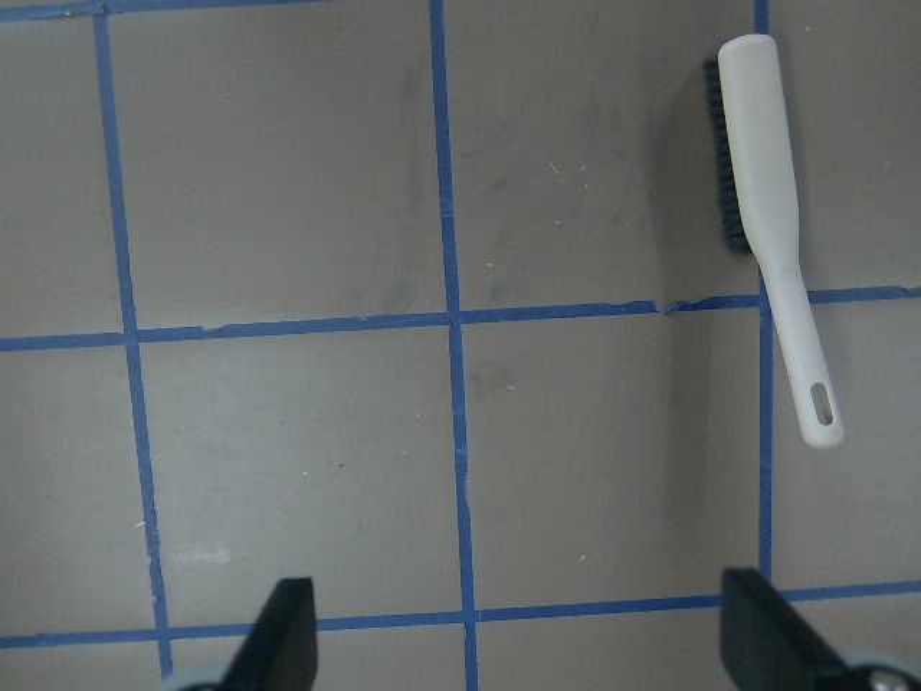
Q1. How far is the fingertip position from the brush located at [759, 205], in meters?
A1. 0.375 m.

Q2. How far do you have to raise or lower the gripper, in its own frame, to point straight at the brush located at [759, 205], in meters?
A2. 0.123 m up.

